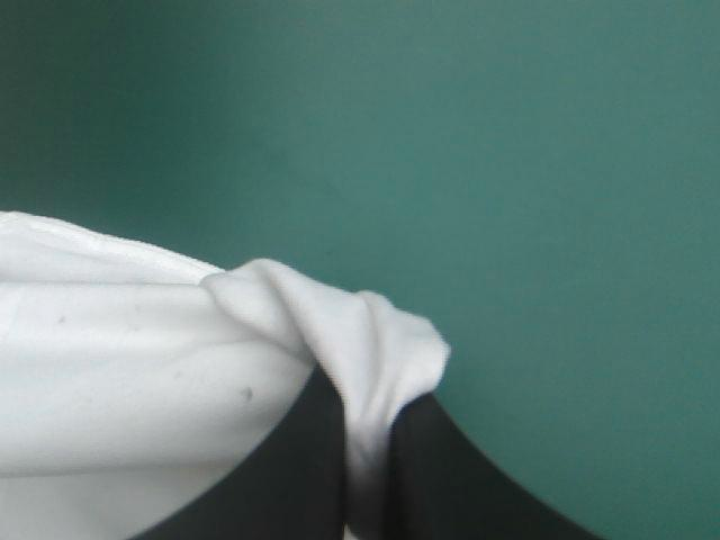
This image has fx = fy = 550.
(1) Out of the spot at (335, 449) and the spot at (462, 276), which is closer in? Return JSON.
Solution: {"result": "spot at (335, 449)"}
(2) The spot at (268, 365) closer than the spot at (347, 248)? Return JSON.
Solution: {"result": true}
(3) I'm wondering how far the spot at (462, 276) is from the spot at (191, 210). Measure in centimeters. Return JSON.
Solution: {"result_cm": 11.3}
